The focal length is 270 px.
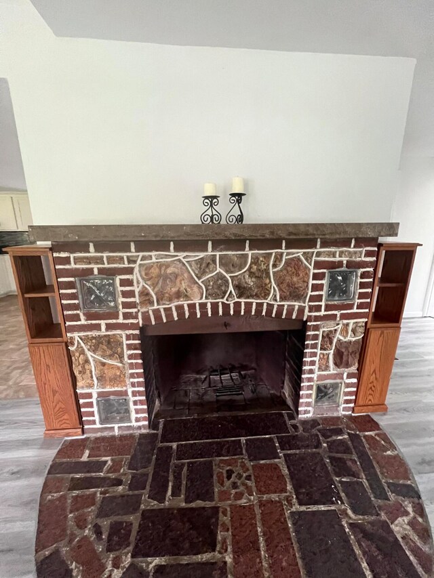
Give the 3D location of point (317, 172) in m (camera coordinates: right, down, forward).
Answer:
(0.64, -0.75, 1.74)

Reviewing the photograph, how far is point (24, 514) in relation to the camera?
1310 millimetres

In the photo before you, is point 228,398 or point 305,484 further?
point 228,398

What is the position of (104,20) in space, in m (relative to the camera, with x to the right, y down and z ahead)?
(-0.56, -1.34, 1.35)

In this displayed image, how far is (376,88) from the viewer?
1.66 meters

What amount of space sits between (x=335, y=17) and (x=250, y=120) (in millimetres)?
578

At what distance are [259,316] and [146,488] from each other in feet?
3.66

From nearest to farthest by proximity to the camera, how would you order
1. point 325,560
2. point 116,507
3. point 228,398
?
point 325,560
point 116,507
point 228,398

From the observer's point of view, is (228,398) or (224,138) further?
(228,398)

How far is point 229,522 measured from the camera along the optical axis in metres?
1.25

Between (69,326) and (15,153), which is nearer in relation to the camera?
(69,326)

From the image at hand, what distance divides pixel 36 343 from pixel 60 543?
99cm

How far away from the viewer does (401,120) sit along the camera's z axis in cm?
172

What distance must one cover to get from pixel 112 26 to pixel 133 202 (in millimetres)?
858

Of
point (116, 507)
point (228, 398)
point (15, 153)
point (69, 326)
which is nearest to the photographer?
point (116, 507)

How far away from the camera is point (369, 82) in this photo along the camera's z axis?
165 centimetres

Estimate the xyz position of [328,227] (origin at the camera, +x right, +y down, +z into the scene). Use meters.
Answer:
(0.62, -0.34, 1.50)

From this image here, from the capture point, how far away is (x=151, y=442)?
170 cm

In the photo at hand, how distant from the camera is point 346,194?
1789 millimetres

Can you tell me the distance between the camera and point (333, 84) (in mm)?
1639

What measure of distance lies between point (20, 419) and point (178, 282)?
1539 mm

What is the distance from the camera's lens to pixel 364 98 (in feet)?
5.47

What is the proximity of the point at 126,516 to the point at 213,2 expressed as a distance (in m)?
2.42
